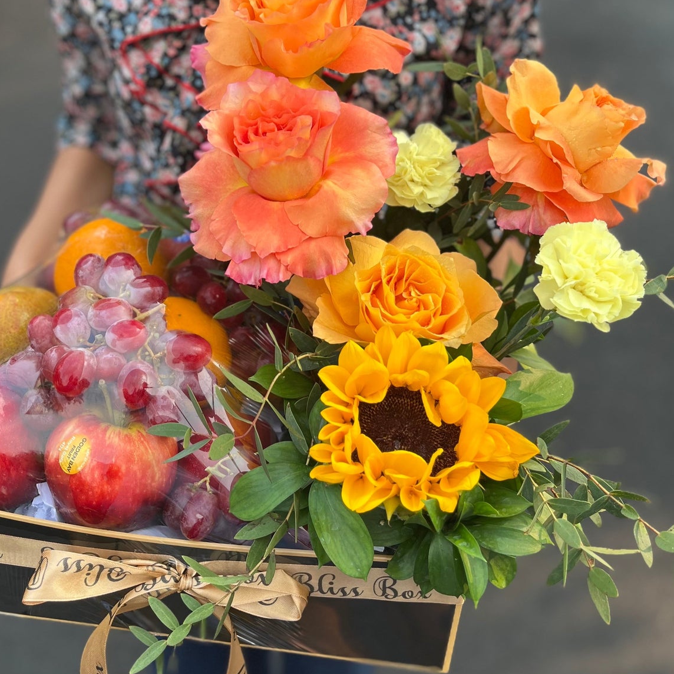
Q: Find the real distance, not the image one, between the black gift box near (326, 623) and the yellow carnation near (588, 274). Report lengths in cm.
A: 27.0 centimeters
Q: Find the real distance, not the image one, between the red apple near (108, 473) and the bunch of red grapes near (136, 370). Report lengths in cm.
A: 6.1 centimeters
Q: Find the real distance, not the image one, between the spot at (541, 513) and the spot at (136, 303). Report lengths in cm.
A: 26.8 centimeters
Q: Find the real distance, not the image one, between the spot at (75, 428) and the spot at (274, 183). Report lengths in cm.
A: 18.9 centimeters
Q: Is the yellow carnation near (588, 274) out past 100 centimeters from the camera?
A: No
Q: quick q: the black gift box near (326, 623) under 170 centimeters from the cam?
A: Yes
